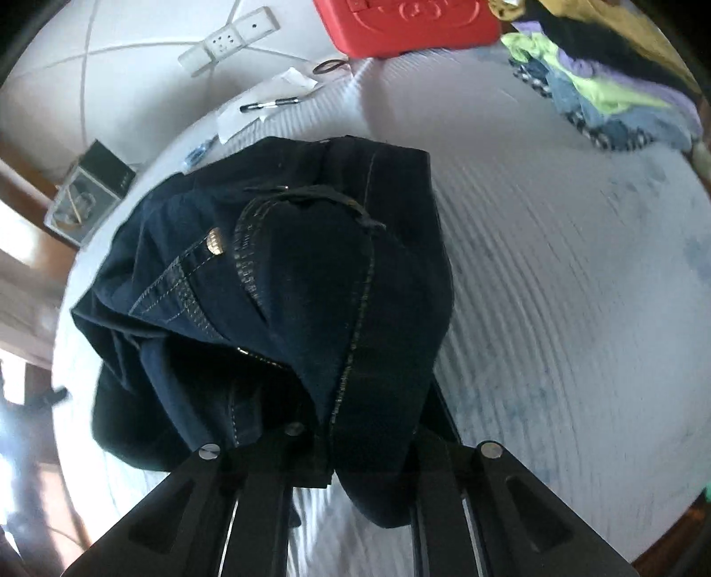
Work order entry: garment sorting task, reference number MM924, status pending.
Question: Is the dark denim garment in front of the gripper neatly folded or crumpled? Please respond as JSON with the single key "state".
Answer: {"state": "crumpled"}

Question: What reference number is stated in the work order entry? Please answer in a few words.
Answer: MM924

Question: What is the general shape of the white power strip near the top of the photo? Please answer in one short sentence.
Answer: It is a long, narrow rectangular bar.

Question: How far from the camera would you say the spot at pixel (445, 509) is? A rough figure will do.
Answer: Roughly 0.05 m.

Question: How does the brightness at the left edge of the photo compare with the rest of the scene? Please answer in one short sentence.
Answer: Parts of the left edge are overexposed and appear brighter than most of the scene.

